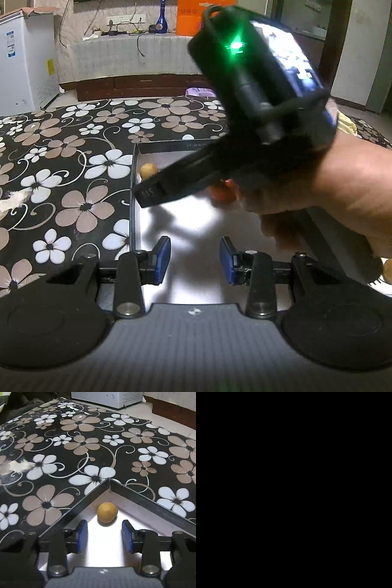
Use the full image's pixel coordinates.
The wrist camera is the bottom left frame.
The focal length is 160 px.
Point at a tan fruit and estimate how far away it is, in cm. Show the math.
Pixel: (107, 512)
Opposite edges: (99, 519), (114, 504)
Size in the image = √((114 - 99)² + (519 - 504)²) = 21 px
True size ≈ 2.4 cm
Depth = focal length · true size / size in the image = 160 · 2.4 / 21 = 18.3 cm
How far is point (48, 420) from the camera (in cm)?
39.5
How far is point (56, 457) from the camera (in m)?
0.274
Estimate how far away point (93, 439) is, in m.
0.314
